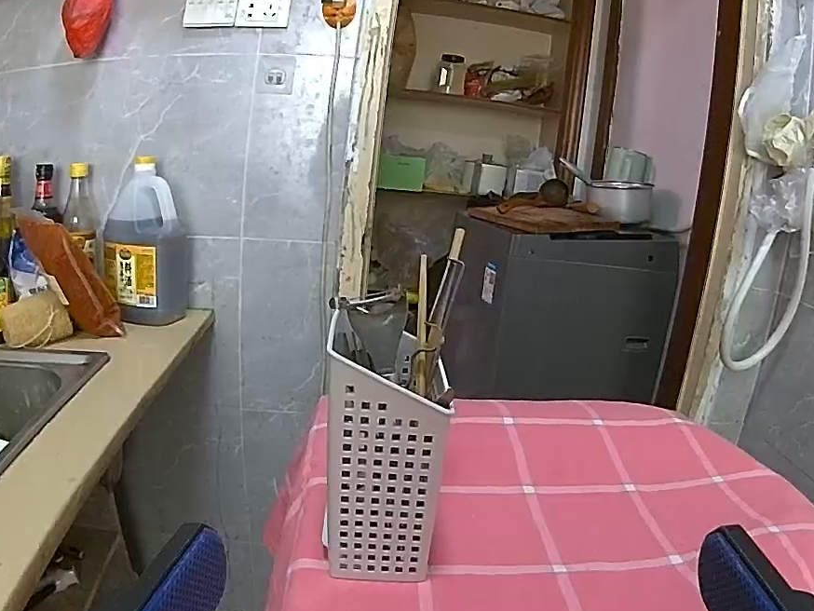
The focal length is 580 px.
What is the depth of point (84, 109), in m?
0.72
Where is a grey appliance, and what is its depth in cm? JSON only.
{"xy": [563, 314], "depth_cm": 141.6}
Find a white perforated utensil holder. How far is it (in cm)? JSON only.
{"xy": [386, 436], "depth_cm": 34.0}
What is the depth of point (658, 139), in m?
1.60
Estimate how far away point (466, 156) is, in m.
2.20
